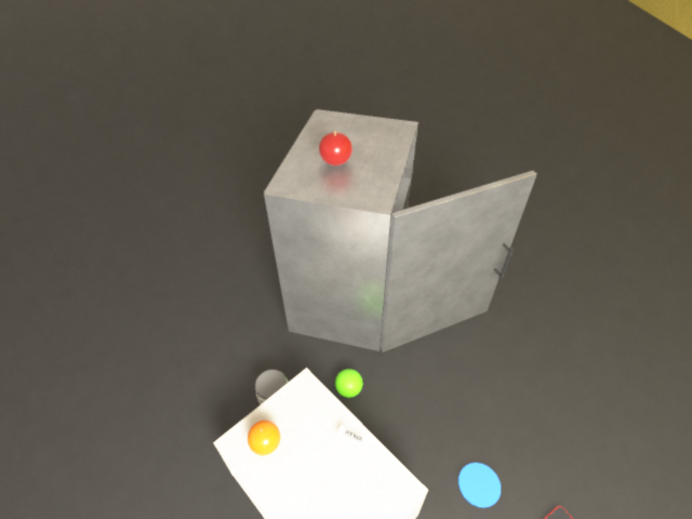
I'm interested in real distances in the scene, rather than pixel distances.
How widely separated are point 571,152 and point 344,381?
1.482 metres

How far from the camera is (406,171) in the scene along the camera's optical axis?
4.093 feet

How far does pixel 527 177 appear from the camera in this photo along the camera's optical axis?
3.250 ft

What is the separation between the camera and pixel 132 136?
2.069 m

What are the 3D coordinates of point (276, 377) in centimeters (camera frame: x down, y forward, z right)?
(29.4, 111.3, -17.3)

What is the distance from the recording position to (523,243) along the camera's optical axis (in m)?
1.566

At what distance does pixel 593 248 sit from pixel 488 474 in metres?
0.904

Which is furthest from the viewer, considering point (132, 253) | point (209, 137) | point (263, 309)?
point (209, 137)

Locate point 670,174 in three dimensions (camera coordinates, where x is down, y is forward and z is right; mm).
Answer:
(-346, 1831, 1326)

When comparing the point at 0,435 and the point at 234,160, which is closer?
the point at 0,435

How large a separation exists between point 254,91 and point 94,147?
32.64 inches

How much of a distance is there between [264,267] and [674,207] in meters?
1.539

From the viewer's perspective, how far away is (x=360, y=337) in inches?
49.28

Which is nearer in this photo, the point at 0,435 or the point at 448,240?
the point at 448,240

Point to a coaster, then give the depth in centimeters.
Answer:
(479, 484), 102.8 centimeters

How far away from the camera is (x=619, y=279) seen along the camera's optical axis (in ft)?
4.759

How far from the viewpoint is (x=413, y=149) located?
1193mm

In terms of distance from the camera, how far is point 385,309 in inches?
44.59
